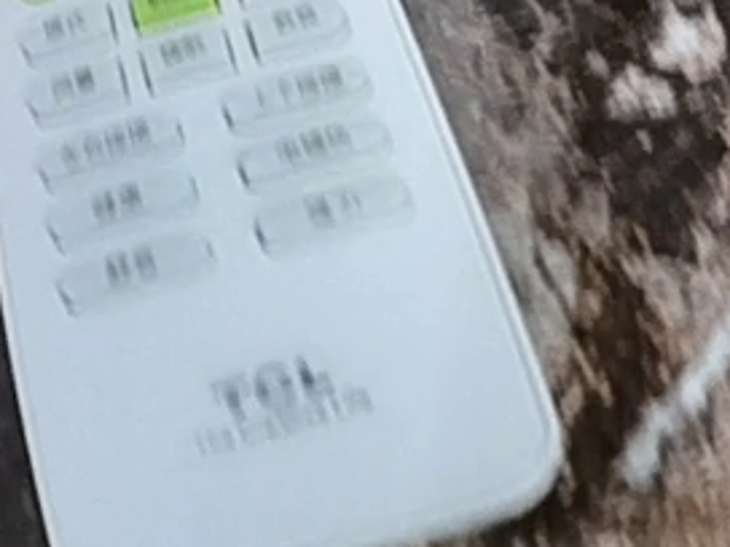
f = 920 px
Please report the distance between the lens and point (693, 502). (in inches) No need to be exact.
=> Estimated at 4 inches.
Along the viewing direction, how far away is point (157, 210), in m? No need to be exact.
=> Looks like 0.10 meters.
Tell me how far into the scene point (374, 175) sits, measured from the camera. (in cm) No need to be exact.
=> It's about 10 centimeters away.
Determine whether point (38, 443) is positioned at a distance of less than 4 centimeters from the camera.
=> No
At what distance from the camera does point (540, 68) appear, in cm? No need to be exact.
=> The camera is 13 centimeters from point (540, 68).
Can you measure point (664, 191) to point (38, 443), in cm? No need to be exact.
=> Around 9 centimeters.
